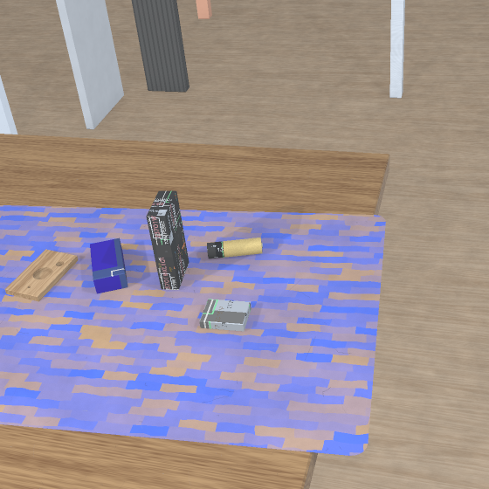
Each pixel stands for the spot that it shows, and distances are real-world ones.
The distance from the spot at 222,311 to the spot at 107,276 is 16 centimeters.
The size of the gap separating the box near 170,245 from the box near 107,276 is 4 centimeters.
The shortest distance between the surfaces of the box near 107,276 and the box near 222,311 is 11 centimeters.
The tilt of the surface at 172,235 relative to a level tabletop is 89°.
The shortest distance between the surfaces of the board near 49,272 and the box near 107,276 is 2 centimeters.
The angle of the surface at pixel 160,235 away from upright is 0°.
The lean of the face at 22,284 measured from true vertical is 90°.
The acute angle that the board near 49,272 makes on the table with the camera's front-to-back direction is 28°.
